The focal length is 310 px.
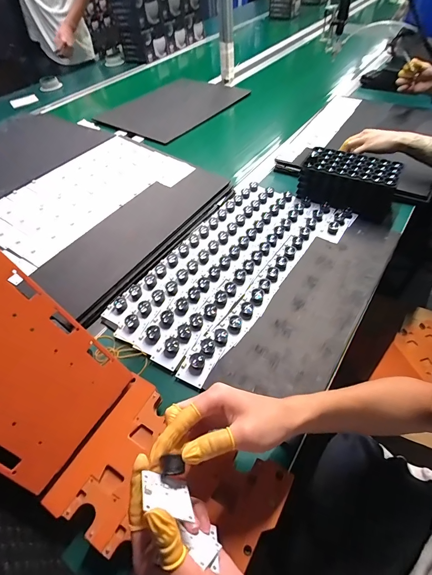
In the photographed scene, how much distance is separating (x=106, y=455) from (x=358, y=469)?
14.29 inches

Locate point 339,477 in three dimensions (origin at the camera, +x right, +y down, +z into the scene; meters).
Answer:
(0.185, 0.284, 0.469)

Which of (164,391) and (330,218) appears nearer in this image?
(164,391)

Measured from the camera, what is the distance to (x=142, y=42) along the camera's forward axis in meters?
1.344

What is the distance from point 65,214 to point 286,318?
49.9 centimetres

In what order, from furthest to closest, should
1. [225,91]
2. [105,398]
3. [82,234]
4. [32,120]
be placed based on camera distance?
1. [225,91]
2. [32,120]
3. [82,234]
4. [105,398]

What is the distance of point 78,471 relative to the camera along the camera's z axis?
365mm

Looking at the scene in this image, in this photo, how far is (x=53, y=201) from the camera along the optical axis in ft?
2.215

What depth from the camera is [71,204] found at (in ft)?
2.222

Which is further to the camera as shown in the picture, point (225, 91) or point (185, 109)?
point (185, 109)

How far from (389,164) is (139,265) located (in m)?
0.529

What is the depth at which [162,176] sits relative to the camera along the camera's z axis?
0.728m

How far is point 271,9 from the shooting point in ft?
5.530

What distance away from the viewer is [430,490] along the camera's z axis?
1.529 feet

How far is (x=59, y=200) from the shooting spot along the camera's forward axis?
67.9 cm

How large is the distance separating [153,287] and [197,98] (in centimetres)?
104.6

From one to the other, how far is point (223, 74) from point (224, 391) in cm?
129.3

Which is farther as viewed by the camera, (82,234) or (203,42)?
(203,42)

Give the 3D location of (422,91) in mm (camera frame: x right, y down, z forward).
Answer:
(562, -535, 852)

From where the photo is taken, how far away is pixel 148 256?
0.592 metres

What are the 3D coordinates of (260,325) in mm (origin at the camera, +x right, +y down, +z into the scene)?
(73, 62, 508)

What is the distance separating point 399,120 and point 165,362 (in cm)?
89.4

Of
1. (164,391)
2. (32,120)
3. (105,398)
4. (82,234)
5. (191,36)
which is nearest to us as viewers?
(105,398)
